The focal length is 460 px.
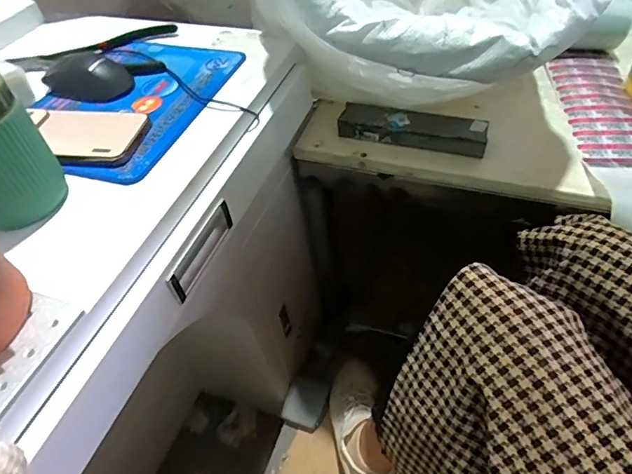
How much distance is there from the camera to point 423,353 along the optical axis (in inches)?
18.07

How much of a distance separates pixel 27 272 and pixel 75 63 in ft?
0.94

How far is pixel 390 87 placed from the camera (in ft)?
1.78

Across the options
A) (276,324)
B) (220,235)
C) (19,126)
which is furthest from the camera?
(276,324)

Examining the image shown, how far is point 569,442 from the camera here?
1.117 ft

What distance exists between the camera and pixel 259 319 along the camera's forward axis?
695 millimetres

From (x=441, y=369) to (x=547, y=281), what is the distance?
5.87 inches

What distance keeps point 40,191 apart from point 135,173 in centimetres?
8.3

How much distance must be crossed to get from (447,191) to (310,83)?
0.24 m

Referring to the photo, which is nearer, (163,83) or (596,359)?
(596,359)

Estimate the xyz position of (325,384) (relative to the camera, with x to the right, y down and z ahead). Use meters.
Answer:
(0.019, 0.270, 0.844)

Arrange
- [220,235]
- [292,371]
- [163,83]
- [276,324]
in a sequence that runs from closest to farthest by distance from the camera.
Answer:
[220,235]
[163,83]
[276,324]
[292,371]

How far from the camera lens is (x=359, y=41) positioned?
1.385 feet

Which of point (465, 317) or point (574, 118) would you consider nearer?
point (465, 317)

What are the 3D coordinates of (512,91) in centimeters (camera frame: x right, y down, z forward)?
(27.9, -20.6, 64.3)

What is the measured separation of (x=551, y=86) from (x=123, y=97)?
59.6 centimetres

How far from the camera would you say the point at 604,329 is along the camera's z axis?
1.412 ft

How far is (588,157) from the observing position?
0.58 m

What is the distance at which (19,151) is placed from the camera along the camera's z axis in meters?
0.42

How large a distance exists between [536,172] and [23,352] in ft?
1.83

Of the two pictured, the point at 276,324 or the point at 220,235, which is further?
the point at 276,324

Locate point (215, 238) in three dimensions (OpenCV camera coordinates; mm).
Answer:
(-106, 1, 494)

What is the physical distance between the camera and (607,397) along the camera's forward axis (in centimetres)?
35.8
